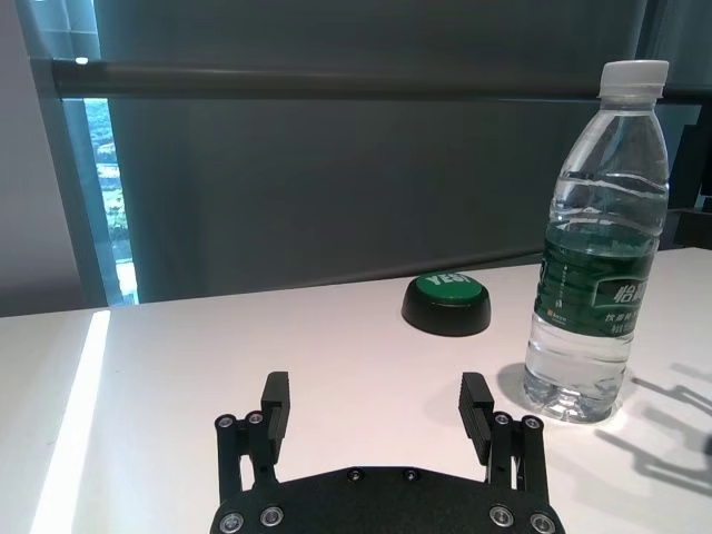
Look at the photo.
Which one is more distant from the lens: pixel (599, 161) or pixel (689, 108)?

pixel (689, 108)

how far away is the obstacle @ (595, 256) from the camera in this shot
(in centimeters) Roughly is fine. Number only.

25

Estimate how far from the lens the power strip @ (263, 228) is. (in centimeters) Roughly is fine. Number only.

Power strip not visible.

